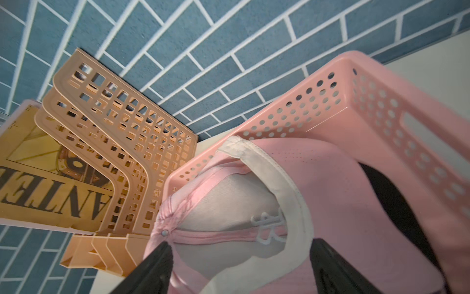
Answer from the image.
Shift needed to aim at the pink perforated basket located at (356, 102), excluding any forward motion in m?
Answer: 0.167 m to the right and 0.043 m up
0.091 m forward along the gripper axis — would that still leave it short of the pink perforated basket located at (356, 102)? Yes or no?
Answer: yes
